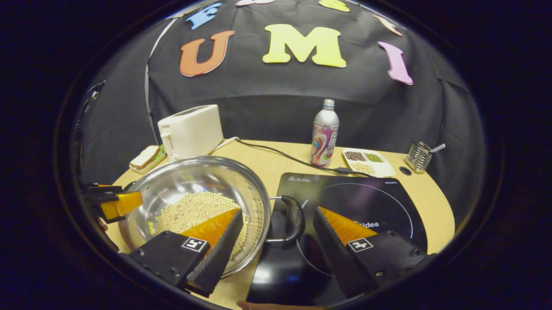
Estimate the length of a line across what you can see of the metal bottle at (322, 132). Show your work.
Real span ≈ 6.4 cm
Endpoints: (312, 131), (337, 135)
Span in pixels = √((337 - 312)² + (135 - 131)²) = 25 px
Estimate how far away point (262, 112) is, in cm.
57.9
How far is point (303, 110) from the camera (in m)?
0.559
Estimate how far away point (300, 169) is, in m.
0.368
